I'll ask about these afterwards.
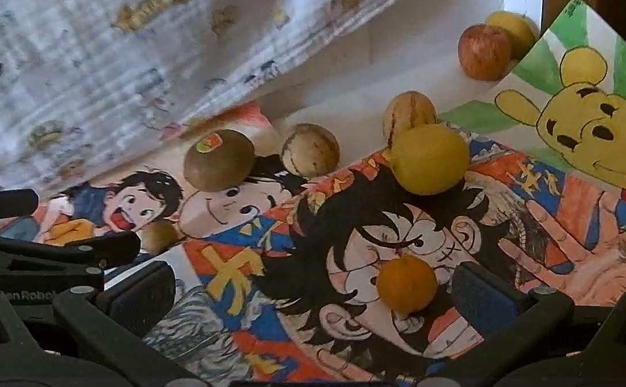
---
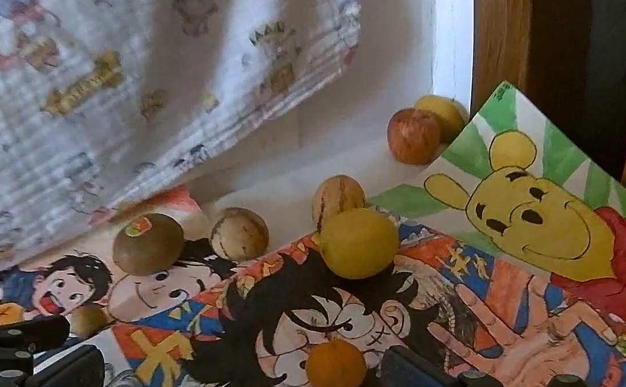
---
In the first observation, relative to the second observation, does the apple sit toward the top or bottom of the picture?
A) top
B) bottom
A
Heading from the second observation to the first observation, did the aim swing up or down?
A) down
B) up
A
